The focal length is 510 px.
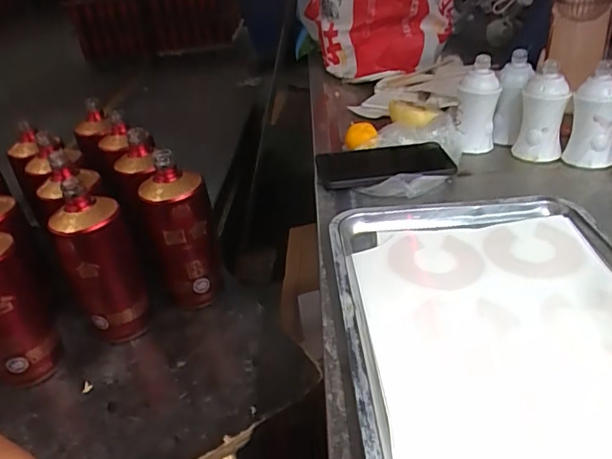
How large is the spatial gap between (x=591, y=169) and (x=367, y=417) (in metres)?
0.486

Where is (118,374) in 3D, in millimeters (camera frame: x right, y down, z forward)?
(-220, 170, 599)

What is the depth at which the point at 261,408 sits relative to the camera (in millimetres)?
527

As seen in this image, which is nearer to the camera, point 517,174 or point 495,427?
point 495,427

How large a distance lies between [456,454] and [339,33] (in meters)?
0.808

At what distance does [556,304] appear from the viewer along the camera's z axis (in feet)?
1.372

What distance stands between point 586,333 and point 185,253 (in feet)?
1.443

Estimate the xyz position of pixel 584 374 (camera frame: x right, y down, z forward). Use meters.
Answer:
(0.209, 0.109, 0.383)

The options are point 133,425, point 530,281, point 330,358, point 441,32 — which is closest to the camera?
point 330,358

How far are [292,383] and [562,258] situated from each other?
0.296 m

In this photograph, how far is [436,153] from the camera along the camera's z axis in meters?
0.667

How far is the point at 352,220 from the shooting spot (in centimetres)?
52.3

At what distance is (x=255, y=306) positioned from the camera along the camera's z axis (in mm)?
657

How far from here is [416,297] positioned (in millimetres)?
445

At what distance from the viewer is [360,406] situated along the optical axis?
1.071 ft

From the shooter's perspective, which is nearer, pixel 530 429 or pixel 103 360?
pixel 530 429

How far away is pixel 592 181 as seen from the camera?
1.999ft

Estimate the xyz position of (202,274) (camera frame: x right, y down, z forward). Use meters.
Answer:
(-0.132, 0.057, 0.649)

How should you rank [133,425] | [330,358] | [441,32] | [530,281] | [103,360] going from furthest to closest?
[441,32], [103,360], [133,425], [530,281], [330,358]

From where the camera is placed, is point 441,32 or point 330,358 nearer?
point 330,358

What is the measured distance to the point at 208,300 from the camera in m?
0.675

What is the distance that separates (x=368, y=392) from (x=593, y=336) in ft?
0.623

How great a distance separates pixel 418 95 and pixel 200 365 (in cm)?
58.9
